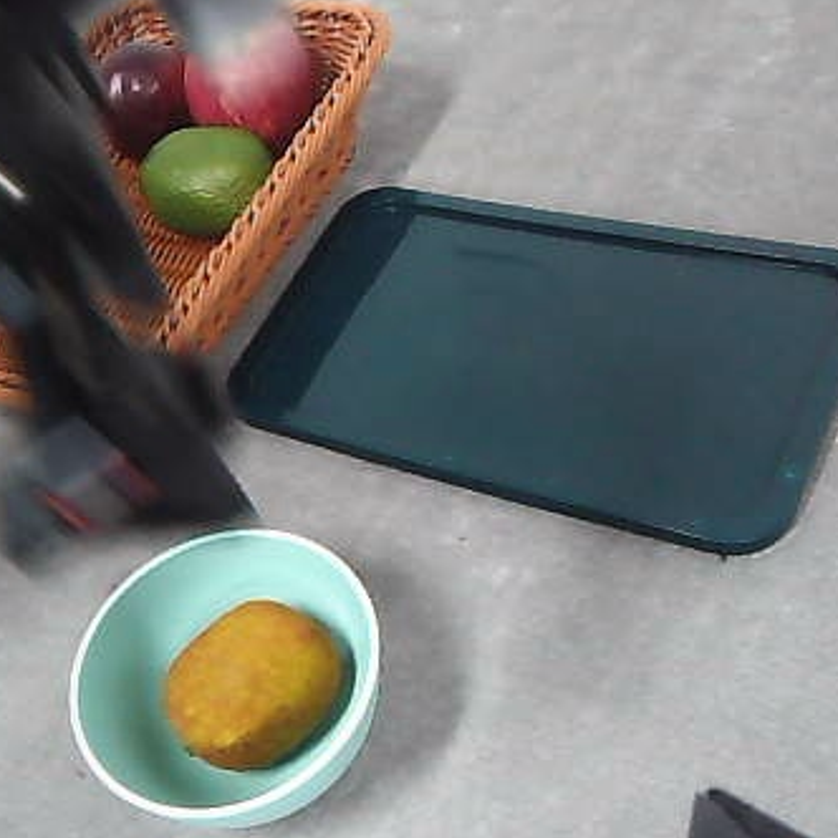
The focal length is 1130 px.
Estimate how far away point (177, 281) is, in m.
0.609
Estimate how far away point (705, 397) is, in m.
0.486
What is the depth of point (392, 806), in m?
0.431
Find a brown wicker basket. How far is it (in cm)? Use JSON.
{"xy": [230, 278], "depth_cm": 55.1}
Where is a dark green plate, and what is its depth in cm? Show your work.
Pixel: (639, 379)
Opposite edges: (296, 276), (833, 416)
Span in the image = √((833 − 296)² + (416 − 276)²) = 555 px
True span ≈ 26.7 cm
Distance = focal length × true span / span in the image = 1130 × 26.7 / 555 = 54.4 cm
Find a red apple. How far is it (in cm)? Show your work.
Pixel: (258, 89)
Opposite edges: (196, 118), (315, 69)
Span in the image = √((315 − 196)² + (118 − 69)²) = 129 px
True span ≈ 6.8 cm
Distance = focal length × true span / span in the image = 1130 × 6.8 / 129 = 59.6 cm
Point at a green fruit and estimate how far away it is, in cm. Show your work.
Pixel: (203, 177)
Opposite edges: (168, 224), (231, 129)
Span in the image = √((231 − 168)² + (224 − 129)²) = 114 px
True span ≈ 5.8 cm
Distance = focal length × true span / span in the image = 1130 × 5.8 / 114 = 57.5 cm
